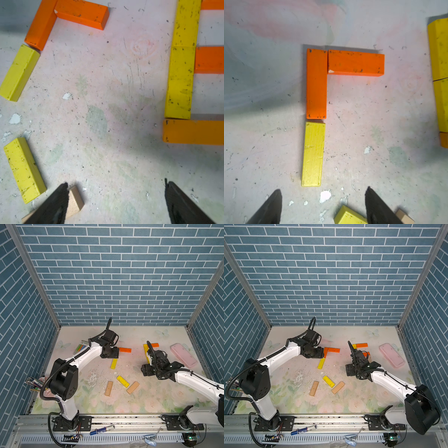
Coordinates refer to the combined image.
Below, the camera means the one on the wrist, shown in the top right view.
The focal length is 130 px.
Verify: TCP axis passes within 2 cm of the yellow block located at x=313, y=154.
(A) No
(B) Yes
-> A
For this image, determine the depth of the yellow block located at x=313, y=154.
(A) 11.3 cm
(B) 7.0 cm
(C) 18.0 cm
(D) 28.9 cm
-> C
